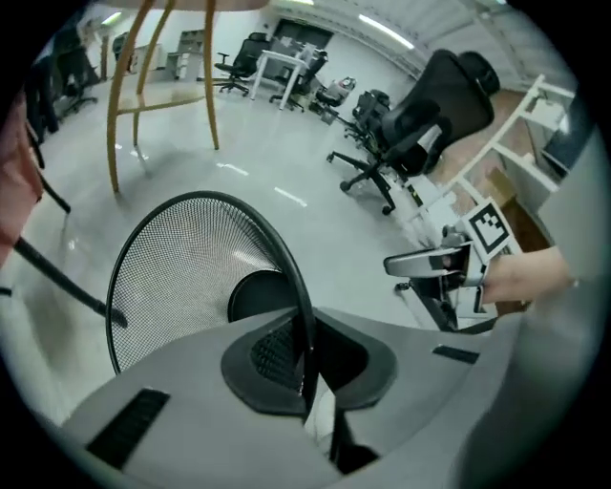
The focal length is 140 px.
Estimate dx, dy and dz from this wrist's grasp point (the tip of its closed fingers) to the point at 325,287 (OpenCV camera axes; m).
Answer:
(0.062, 0.099, 0.344)

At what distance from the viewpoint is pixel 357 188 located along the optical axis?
99.2 cm

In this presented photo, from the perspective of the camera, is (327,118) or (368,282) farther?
(327,118)

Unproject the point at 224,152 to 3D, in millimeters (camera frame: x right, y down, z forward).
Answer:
(-406, -460, 618)

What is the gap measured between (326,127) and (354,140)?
0.685 m

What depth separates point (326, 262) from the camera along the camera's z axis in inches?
20.18

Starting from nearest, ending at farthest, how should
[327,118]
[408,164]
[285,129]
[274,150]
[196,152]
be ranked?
[196,152] → [408,164] → [274,150] → [285,129] → [327,118]

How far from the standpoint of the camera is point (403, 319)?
0.514 metres

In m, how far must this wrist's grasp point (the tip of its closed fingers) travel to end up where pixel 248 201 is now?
0.501

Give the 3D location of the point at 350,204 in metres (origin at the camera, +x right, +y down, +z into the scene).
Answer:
(0.278, -0.215, 0.810)

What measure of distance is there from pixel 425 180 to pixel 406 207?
1061 mm

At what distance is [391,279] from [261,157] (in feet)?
3.055

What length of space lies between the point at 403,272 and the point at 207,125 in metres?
1.270

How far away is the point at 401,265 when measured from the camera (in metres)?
0.162

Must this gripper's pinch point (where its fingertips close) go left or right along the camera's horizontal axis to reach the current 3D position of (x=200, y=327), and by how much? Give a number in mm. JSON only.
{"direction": "left", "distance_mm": 247}

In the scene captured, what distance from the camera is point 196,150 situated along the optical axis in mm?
546

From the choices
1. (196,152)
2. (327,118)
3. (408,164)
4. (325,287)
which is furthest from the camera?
(327,118)

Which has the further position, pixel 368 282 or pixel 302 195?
pixel 302 195

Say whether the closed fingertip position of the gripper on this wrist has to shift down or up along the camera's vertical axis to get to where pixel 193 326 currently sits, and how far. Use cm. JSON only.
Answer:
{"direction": "down", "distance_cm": 14.3}

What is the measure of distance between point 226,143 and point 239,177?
33.5 cm

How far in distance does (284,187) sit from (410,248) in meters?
0.919

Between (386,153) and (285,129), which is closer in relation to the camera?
(386,153)

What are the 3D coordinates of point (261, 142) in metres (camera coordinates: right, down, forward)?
(-0.278, -0.644, 0.811)

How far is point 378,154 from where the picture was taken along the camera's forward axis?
2.547 feet

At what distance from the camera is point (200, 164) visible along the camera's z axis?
51.2cm

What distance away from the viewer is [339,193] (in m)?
0.828

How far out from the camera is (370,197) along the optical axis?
1.018 metres
